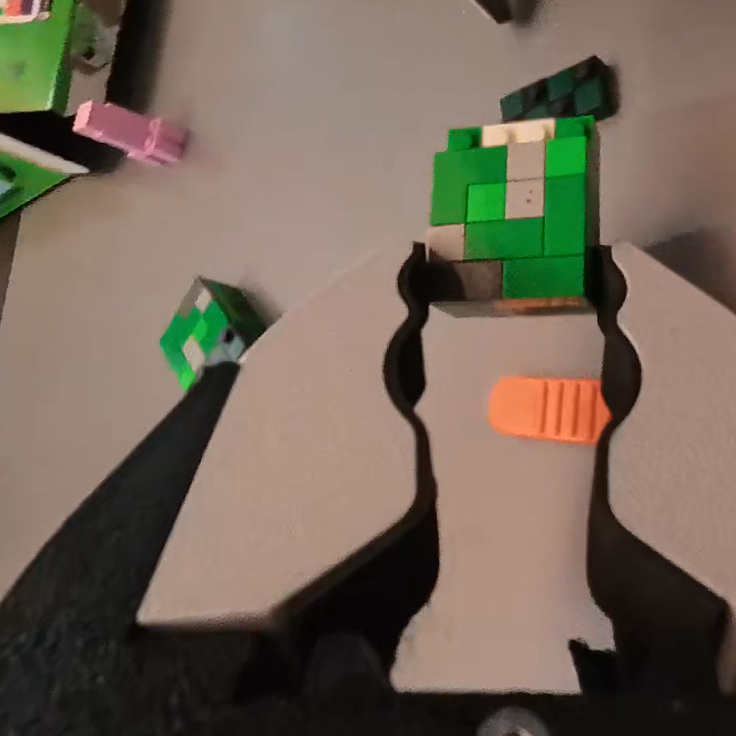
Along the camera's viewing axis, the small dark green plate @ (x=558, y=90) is 0.17 m out.
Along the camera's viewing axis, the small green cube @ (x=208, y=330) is 0.25 m out.
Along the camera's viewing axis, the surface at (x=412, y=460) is 0.08 m out.
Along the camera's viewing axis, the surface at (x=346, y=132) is 0.24 m out.
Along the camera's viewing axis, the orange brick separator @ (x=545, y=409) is 0.16 m out.
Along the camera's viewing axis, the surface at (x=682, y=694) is 0.06 m out.
